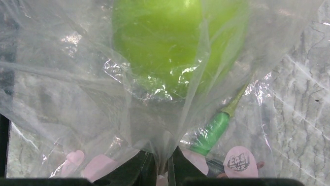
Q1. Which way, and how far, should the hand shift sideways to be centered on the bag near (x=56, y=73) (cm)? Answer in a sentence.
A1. To be in line with the bag near (x=56, y=73), the fingertips should slide 9.0 centimetres to the left.

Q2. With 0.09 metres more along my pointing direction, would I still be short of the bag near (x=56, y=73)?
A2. no

